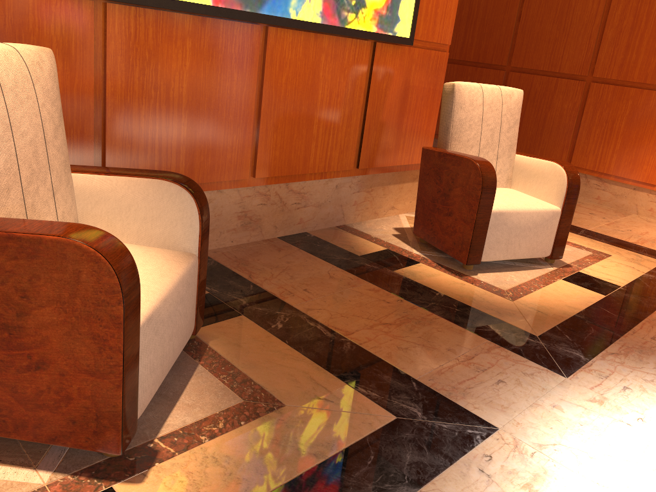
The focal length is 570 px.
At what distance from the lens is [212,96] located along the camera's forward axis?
260cm

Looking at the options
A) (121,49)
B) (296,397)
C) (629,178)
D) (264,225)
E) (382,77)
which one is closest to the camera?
(296,397)

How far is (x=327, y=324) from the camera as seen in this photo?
2323 millimetres

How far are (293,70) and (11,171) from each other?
5.56 ft

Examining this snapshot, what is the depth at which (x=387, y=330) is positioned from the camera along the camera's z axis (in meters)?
2.34

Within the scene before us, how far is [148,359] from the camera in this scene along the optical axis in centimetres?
152

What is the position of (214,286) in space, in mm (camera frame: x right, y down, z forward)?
(-502, 179, 2522)

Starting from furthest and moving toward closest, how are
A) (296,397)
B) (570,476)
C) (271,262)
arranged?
1. (271,262)
2. (296,397)
3. (570,476)

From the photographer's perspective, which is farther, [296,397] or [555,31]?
[555,31]

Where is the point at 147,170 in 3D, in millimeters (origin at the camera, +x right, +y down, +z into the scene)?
(-608, -253, 1915)

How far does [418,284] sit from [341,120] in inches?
41.9

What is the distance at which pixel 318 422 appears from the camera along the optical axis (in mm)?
1727

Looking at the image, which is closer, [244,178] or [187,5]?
[187,5]

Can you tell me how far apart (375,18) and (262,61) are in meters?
0.75

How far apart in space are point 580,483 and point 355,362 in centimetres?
80

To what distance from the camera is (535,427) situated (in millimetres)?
1838

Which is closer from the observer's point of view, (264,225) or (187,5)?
(187,5)

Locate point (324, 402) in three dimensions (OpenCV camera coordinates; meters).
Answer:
(-0.01, 0.49, 1.82)

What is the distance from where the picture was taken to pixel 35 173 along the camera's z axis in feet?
5.24

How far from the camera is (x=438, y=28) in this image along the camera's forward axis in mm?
3602

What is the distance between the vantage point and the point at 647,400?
2.08 meters

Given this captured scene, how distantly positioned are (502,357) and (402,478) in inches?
34.0

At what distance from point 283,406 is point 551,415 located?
2.91ft
